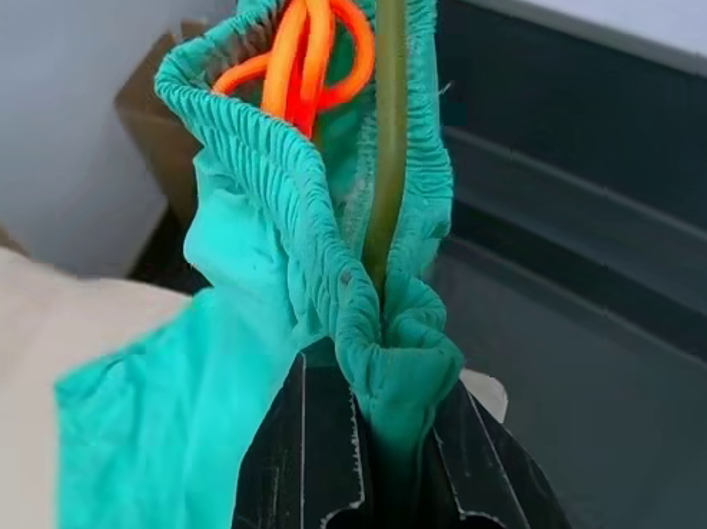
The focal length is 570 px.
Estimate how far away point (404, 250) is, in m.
0.095
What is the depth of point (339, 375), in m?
0.074
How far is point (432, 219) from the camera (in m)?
0.104
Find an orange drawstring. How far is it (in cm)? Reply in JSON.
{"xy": [308, 46], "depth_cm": 11.6}
